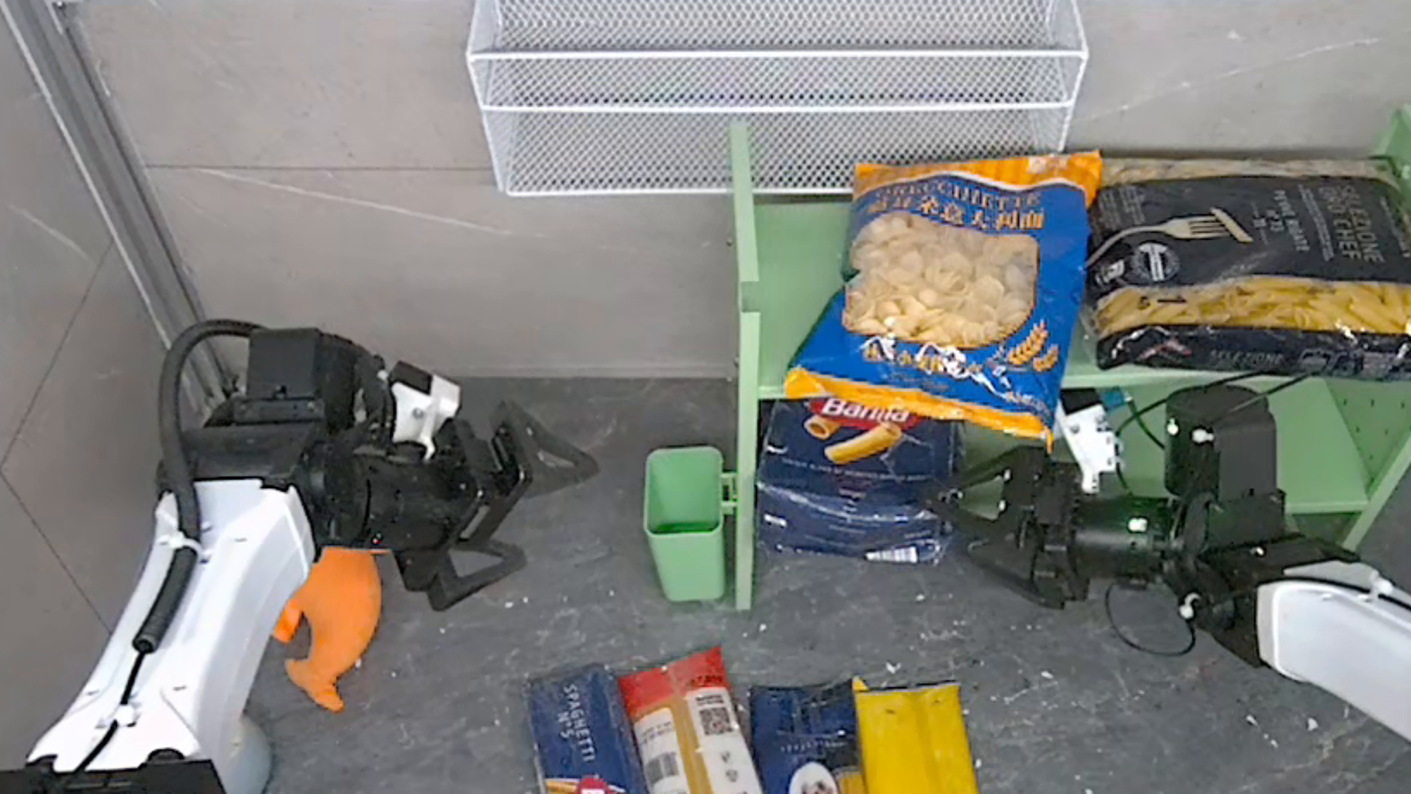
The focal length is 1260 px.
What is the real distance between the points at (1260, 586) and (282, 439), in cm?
52.9
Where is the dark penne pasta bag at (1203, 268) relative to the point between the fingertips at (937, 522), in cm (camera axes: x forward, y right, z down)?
-4.6, 17.0, -17.0
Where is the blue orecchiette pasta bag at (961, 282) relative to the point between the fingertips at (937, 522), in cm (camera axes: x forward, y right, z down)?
-5.9, 0.7, -15.9
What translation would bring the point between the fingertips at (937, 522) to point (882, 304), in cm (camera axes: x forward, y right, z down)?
-7.6, -4.6, -14.1
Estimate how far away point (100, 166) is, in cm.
104.2
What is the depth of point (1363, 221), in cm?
83.6
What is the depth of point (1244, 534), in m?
0.759
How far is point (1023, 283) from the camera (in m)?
0.837
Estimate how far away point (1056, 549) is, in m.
0.792
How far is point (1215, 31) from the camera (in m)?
0.989
